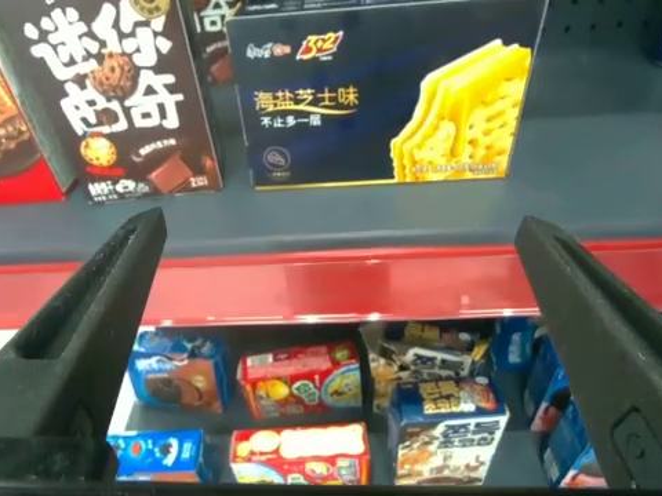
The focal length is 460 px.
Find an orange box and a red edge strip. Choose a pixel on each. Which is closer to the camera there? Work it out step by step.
Orange box: pixel (319, 453), depth ≈ 47.1 cm
Red edge strip: pixel (425, 281), depth ≈ 25.0 cm
Depths: 25.0 < 47.1
Closer to the camera: red edge strip
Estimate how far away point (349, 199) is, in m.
0.282
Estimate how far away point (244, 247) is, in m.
0.259
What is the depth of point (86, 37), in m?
0.235
